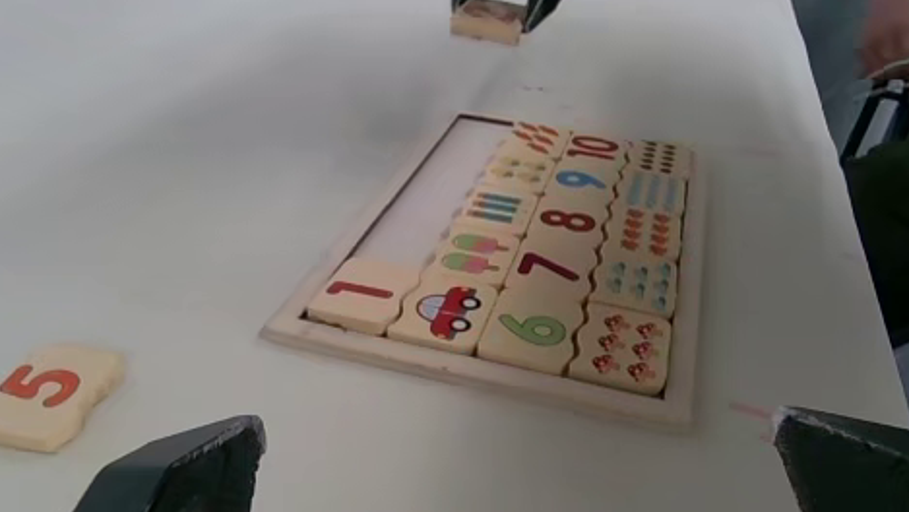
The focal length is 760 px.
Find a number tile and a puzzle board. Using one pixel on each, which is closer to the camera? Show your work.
Number tile: pixel (619, 344), depth ≈ 23.4 cm
Puzzle board: pixel (533, 247), depth ≈ 27.4 cm
Depths: 23.4 < 27.4
Closer to the camera: number tile
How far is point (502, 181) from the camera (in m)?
0.315
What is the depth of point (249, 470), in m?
0.095
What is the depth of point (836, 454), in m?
0.088
